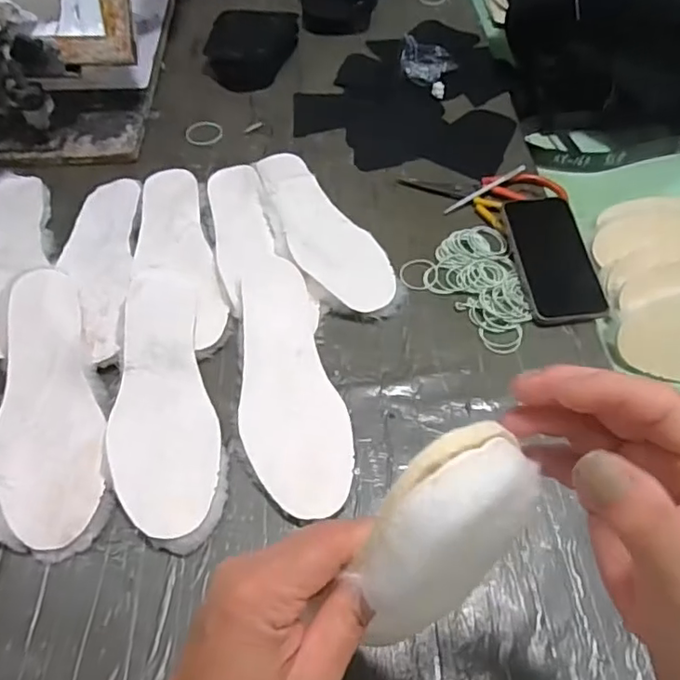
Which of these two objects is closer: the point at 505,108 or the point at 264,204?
the point at 264,204

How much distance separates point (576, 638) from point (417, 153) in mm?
564

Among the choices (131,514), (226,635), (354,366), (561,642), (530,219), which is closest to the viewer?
(226,635)

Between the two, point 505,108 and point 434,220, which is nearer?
point 434,220

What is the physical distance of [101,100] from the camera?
784mm

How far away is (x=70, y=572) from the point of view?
448 mm

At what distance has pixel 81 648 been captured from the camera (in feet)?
1.370

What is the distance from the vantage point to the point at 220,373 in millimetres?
559

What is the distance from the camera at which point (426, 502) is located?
200 millimetres

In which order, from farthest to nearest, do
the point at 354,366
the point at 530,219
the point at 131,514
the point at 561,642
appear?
the point at 530,219, the point at 354,366, the point at 131,514, the point at 561,642

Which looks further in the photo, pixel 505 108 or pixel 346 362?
pixel 505 108

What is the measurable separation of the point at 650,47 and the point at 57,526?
88.1 cm

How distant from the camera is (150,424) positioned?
50.1 cm

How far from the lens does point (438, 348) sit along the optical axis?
1.850 feet

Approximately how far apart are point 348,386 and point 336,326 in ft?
0.231

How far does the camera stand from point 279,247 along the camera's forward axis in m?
0.618

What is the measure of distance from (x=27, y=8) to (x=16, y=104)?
128 mm

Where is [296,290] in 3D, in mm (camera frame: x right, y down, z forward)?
(-44, -50, 582)

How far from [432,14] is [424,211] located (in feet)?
1.580

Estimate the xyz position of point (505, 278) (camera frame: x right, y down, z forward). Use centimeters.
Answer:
(17.3, -6.4, 60.3)

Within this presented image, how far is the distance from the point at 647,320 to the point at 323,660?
0.519 metres

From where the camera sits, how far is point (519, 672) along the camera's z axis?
40.1cm

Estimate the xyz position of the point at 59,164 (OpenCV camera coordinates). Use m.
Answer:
(-0.359, -0.225, 0.747)
